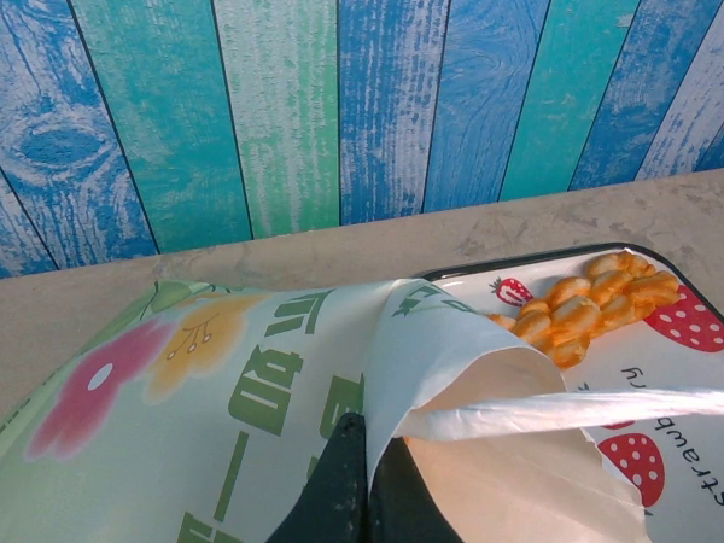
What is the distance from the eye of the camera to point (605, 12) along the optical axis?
42.9 centimetres

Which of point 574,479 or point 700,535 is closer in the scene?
point 574,479

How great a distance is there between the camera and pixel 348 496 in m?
0.06

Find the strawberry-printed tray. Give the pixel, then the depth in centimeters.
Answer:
(554, 260), 44.6 centimeters

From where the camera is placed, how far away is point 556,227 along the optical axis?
0.50m

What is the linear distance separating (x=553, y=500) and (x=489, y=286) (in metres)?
0.32

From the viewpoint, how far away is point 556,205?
52.9 centimetres

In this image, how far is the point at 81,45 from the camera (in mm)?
341

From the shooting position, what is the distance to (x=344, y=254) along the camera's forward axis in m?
0.47

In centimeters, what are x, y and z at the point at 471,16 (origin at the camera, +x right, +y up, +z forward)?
(9.3, 21.8, 40.1)

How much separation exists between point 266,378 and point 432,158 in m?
0.38

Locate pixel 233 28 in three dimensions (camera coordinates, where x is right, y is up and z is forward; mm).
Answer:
(-99, 187, 360)

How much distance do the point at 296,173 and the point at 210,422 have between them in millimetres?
338

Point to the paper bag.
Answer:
(241, 396)

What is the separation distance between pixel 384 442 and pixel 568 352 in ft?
1.08

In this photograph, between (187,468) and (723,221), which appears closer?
(187,468)

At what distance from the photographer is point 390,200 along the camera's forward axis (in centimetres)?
51.2

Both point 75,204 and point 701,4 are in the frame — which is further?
point 701,4

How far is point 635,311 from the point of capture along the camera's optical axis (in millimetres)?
393
